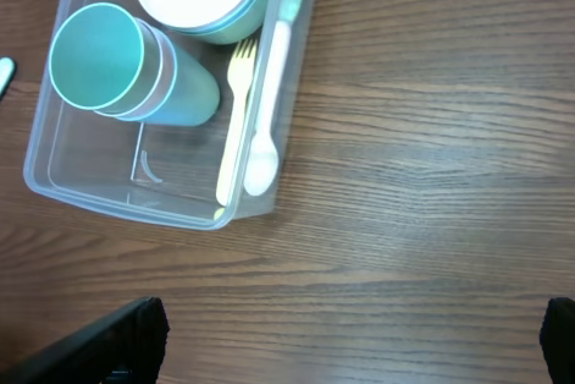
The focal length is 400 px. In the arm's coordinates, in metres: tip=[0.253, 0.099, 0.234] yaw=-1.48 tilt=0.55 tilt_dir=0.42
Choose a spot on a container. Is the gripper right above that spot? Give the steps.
Container: pixel (138, 176)
Spot straight below the gripper: (406, 243)
Offset right in the picture ≈ -0.267 m
Offset up in the picture ≈ 0.059 m
Picture right, in the arm's axes = (cos(yaw), sin(yaw)) = (cos(-1.48), sin(-1.48)) = (0.091, -0.996)
Picture up, in the arm's axes = (-sin(yaw), cos(yaw)) = (0.996, 0.091)
Move = offset right * picture right + offset up * picture up = -0.267 * (0.091, -0.996) + 0.059 * (0.996, 0.091) = (0.034, 0.271) m
Goal = tip + move = (0.253, 0.099) + (0.034, 0.271) = (0.287, 0.370) m
Length of the move = sqrt(0.034^2 + 0.271^2) = 0.273 m
Lined up (within 0.02 m)? 0.273 >= 0.02, so no
